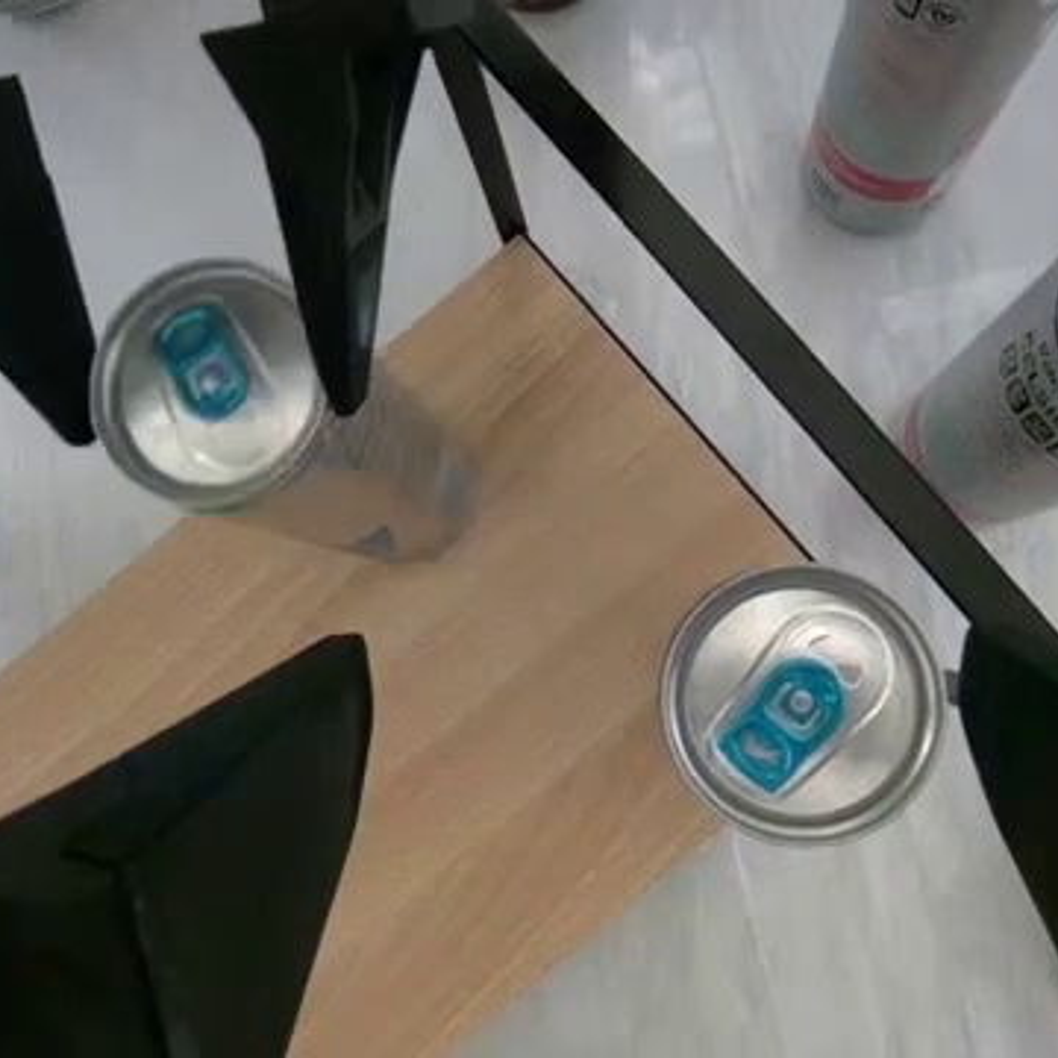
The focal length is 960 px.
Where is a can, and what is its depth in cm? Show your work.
Position in the image: (800, 674)
Endpoints: (803, 568), (803, 841)
Size in the image = 841 - 568 = 273 px
Actual size ~ 4.9 cm
Depth = focal length * actual size / size in the image = 960 * 4.9 / 273 = 17.2 cm
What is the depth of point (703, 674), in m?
0.172
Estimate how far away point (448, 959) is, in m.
0.297
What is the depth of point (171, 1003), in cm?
6.2
